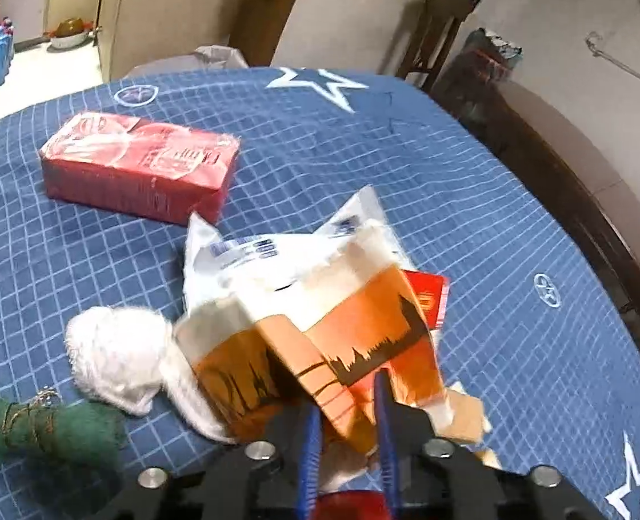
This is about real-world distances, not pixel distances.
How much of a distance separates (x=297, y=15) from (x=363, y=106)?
3.344ft

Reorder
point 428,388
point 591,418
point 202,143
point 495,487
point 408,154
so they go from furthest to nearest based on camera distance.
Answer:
point 408,154
point 591,418
point 202,143
point 428,388
point 495,487

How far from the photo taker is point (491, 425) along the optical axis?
206 mm

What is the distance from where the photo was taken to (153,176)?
186mm

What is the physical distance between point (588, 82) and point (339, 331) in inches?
83.95

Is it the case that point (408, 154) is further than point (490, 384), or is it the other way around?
point (408, 154)

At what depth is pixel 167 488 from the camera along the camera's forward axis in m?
0.06

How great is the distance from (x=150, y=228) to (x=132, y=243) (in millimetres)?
15

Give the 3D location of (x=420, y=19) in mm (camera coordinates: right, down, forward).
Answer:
(420, -1116, 1273)

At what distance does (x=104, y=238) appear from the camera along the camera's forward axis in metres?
0.19

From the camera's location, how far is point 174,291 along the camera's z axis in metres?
0.19

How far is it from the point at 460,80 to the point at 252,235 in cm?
193.6

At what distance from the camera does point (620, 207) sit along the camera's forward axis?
2.576ft

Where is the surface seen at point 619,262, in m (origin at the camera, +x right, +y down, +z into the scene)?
(0.707, -0.019, 0.612)

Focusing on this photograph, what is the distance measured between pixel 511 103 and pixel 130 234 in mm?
980

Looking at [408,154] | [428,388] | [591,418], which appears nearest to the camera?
[428,388]

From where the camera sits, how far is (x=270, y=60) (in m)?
1.23

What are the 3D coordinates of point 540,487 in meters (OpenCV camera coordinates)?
(0.047, 0.048, 0.052)

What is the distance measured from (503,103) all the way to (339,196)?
0.78 meters

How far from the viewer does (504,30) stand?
159.5 centimetres

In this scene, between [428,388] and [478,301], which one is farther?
[478,301]

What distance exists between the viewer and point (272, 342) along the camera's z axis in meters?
0.10

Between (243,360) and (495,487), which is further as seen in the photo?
(243,360)
